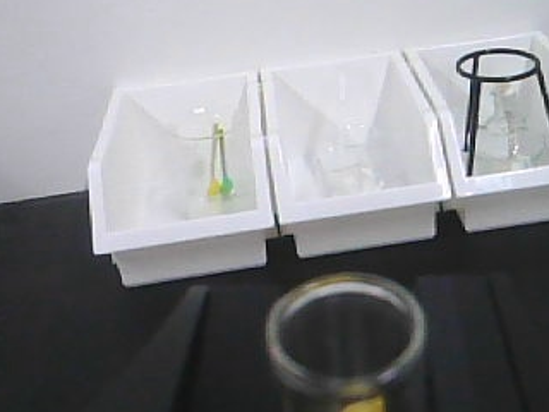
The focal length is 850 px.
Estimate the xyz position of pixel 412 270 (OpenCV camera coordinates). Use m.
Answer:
(0.122, 0.057, 0.743)

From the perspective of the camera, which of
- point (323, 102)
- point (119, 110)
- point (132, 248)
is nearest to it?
point (132, 248)

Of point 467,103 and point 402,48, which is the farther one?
point 402,48

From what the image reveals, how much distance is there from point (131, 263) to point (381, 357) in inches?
27.20

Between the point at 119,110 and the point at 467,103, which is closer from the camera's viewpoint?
the point at 467,103

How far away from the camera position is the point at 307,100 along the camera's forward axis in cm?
92.5

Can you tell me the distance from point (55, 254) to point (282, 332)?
0.792 metres

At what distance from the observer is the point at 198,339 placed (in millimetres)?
104

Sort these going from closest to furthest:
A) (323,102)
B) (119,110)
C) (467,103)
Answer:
(467,103), (119,110), (323,102)

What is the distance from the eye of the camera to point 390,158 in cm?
86.6

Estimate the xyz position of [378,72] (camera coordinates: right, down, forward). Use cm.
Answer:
(11.4, -14.5, 91.0)

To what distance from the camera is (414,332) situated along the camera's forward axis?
0.320ft

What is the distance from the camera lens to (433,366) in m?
0.094

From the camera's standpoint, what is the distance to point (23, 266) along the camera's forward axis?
84.9cm

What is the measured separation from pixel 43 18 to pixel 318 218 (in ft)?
1.200

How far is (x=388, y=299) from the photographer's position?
0.100 metres

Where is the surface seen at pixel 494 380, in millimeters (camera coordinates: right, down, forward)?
(24, 19, 92)

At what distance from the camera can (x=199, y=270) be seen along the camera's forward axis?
78.2 cm

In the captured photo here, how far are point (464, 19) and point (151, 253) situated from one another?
42.0 centimetres

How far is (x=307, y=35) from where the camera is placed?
90.0cm

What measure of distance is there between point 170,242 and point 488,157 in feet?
1.040

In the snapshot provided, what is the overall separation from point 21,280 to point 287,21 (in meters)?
0.368

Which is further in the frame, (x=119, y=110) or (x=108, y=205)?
(x=119, y=110)
